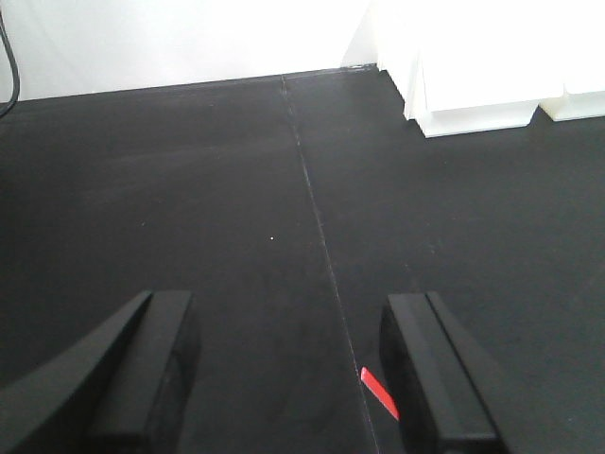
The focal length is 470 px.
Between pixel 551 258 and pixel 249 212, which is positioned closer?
pixel 551 258

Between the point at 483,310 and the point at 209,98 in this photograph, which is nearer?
the point at 483,310

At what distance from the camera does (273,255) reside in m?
0.45

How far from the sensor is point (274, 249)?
1.485 ft

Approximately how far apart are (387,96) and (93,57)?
1.367ft

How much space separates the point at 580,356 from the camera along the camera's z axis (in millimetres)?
357

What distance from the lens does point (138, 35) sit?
2.138 ft

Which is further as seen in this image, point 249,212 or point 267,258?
point 249,212

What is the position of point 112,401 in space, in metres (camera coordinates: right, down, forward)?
(-0.030, 0.032, 0.078)

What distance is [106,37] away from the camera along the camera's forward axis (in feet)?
2.13

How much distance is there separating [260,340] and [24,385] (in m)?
0.32

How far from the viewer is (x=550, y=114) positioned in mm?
587

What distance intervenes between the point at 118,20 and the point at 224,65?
6.03 inches

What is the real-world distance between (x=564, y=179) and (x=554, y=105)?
12.3 cm

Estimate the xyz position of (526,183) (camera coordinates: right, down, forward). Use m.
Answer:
(0.251, -0.023, 0.502)

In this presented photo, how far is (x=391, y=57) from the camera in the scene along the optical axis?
650mm

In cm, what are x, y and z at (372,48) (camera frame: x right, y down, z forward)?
(12.3, -23.7, 70.5)

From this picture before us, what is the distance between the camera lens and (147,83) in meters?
0.70

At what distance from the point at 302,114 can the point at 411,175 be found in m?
0.18

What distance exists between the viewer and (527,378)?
34.6cm

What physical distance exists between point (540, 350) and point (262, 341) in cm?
21.6

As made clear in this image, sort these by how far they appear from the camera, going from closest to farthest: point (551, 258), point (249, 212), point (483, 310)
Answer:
point (483, 310) → point (551, 258) → point (249, 212)

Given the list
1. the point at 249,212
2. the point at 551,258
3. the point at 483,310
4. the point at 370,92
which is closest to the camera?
the point at 483,310
